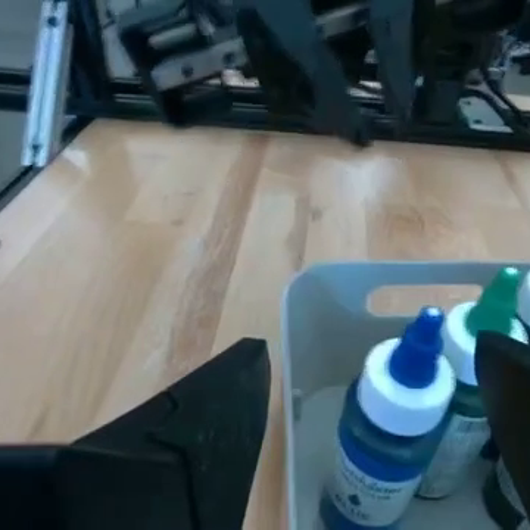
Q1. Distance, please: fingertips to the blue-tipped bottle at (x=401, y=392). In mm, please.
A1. 36 mm.

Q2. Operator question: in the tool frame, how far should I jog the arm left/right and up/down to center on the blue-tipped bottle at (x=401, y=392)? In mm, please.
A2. 10 mm to the right, then 27 mm down.

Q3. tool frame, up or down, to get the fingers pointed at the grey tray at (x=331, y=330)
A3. Down.

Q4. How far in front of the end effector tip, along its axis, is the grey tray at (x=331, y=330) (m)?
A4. 0.102 m.

